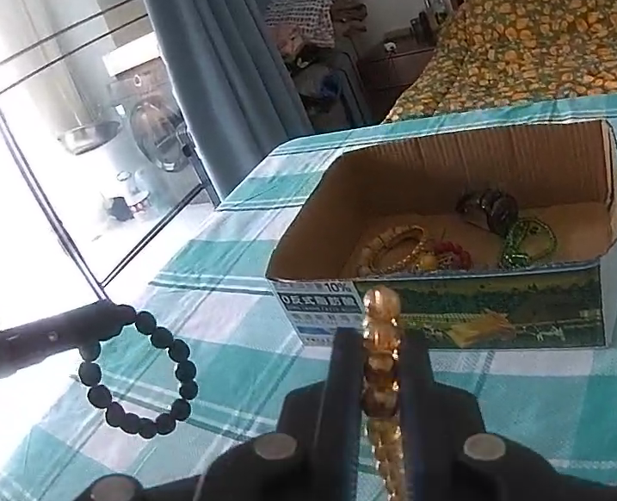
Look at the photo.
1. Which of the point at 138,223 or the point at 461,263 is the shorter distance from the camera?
The point at 461,263
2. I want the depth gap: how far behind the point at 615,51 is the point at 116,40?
1.34 m
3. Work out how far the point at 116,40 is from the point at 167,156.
0.80 m
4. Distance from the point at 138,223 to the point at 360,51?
1.61 m
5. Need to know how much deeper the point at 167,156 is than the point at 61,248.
0.96 m
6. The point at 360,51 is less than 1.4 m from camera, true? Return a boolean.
False
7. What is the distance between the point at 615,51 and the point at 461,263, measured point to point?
1.46 m
